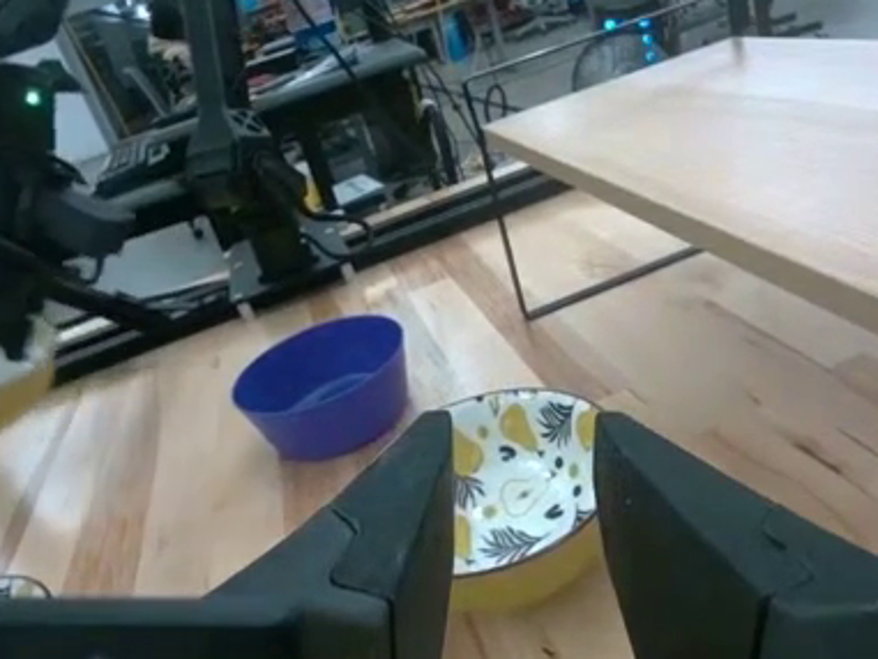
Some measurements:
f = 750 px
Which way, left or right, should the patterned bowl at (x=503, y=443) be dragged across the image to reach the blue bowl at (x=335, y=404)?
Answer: left
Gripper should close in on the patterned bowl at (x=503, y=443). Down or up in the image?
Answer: down
